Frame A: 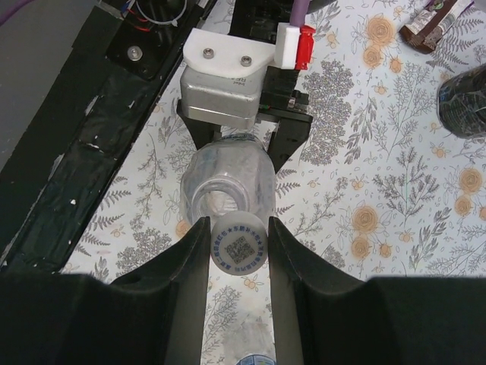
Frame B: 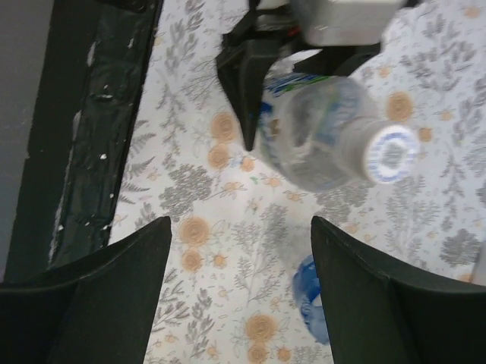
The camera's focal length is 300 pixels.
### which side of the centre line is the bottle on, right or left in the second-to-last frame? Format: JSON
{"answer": "right"}

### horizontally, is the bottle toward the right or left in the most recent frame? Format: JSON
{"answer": "right"}

